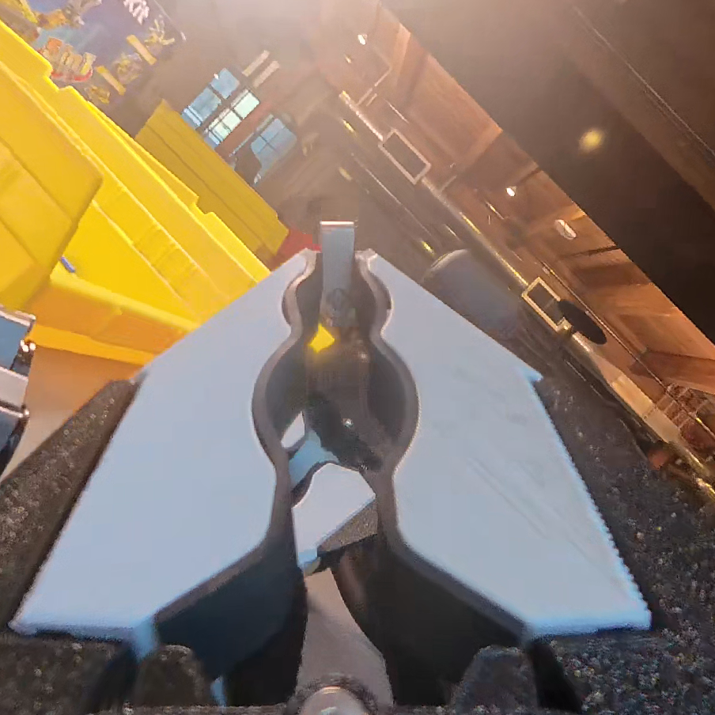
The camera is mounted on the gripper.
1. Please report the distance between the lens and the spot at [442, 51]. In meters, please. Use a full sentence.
The estimated depth of the spot at [442, 51] from the camera is 4.123 meters.
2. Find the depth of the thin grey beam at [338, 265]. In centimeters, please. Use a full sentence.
The distance between the lens and the thin grey beam at [338, 265] is 13.6 centimeters.
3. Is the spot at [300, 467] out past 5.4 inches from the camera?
yes
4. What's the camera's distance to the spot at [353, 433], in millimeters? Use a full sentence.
The range from the camera to the spot at [353, 433] is 294 millimeters.
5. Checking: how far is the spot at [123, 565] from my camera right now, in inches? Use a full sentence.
Relative to the camera, the spot at [123, 565] sits at a depth of 2.8 inches.
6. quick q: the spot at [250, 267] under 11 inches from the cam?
no
